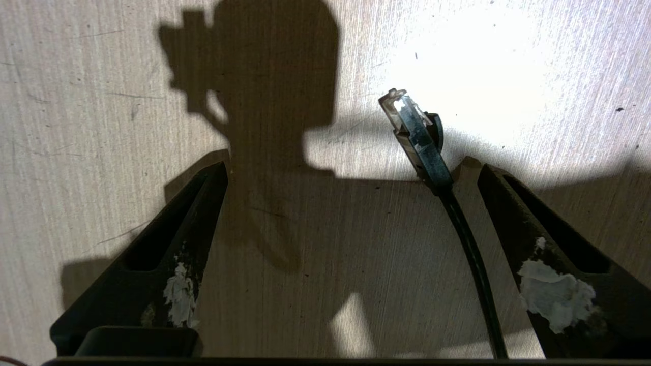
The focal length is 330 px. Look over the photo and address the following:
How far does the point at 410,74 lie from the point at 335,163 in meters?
0.047

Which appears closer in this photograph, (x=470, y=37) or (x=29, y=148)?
(x=470, y=37)

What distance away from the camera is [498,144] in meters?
0.134

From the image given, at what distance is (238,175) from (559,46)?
0.138m

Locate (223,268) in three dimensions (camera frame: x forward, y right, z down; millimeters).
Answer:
(169, -54, 41)

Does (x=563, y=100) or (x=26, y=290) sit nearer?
(x=563, y=100)

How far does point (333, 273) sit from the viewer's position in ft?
0.528

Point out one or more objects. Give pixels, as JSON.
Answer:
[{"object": "ethernet cable", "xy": [422, 147]}]

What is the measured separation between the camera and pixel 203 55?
0.136 meters

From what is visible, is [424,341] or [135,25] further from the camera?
[424,341]

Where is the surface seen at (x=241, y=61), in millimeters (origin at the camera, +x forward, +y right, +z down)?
(135, -36, -52)

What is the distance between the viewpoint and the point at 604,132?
12.9 centimetres

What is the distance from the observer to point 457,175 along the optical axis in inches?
5.53

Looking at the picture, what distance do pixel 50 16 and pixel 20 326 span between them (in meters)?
0.186

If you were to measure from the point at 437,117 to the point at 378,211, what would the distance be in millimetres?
47

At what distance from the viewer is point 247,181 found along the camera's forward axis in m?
0.152

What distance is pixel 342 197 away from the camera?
148 mm

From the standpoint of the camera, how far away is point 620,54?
0.391 ft
